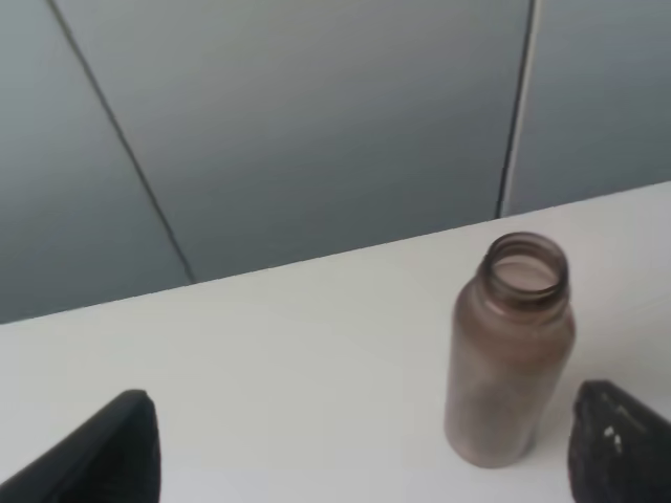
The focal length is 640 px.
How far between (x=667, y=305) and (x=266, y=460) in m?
0.352

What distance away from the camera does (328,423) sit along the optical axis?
49.9 centimetres

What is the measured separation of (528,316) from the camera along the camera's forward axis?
0.324 meters

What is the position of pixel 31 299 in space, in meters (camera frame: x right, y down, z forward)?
(-0.356, 0.061, 0.758)

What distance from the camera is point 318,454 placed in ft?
1.587

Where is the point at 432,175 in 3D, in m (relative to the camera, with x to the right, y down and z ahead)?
(0.114, -0.084, 0.738)

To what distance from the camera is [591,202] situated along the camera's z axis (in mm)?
615

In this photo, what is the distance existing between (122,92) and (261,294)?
21.6 cm

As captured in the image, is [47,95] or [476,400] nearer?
[476,400]

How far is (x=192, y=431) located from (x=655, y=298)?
0.398m

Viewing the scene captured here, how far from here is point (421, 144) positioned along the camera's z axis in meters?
0.692

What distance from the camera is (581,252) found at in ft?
1.902

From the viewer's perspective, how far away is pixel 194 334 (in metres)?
0.558

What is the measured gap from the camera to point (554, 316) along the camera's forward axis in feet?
1.071

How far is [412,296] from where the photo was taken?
0.565 metres

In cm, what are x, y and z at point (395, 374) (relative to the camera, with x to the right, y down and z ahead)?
(5.0, 10.3, 52.0)

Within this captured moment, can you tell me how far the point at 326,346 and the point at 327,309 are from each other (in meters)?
0.037

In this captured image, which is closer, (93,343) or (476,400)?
(476,400)

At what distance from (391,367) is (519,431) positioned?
0.438 feet

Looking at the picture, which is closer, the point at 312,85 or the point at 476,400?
the point at 476,400

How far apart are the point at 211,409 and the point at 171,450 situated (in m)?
0.042
